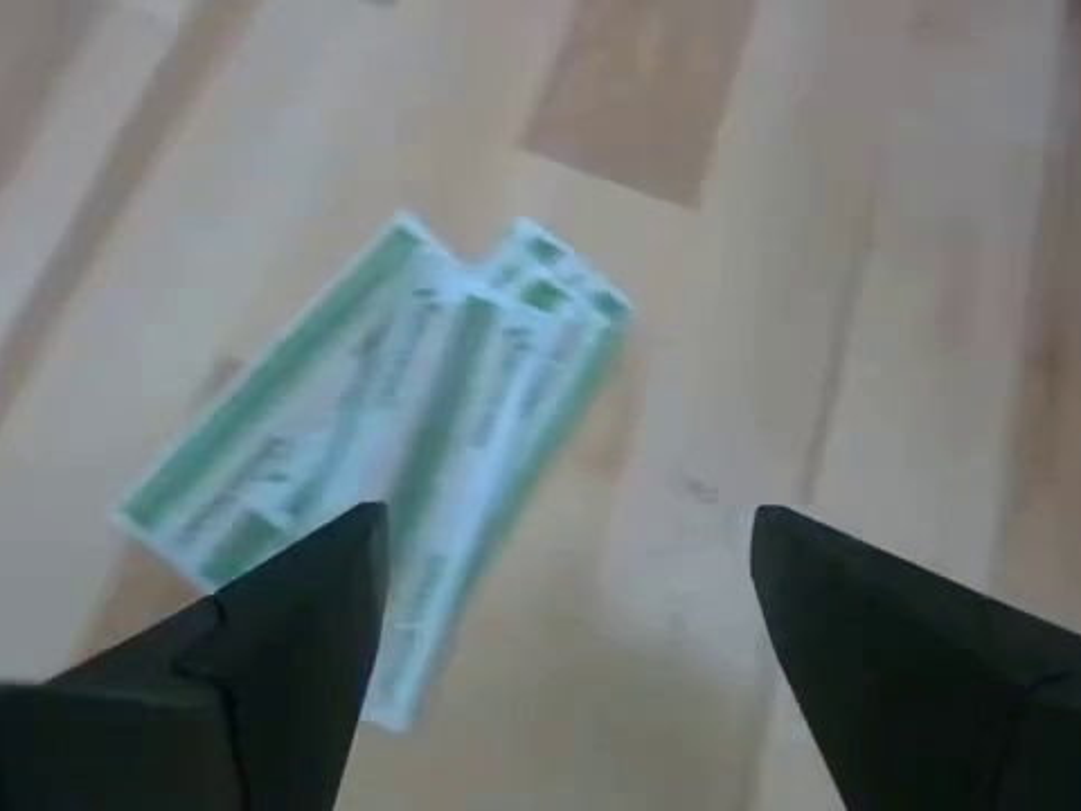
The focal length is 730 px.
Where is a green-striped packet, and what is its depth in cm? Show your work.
Location: (300, 386)
Endpoints: (257, 361), (343, 444)
Apparent span = √((343 - 257)² + (444 - 361)²) = 120 px
Physical span ≈ 2.7 cm
Distance = focal length · physical span / apparent span = 730 · 2.7 / 120 = 16.4 cm
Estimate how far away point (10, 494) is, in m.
0.148
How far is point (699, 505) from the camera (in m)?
0.161
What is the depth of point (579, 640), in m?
0.151
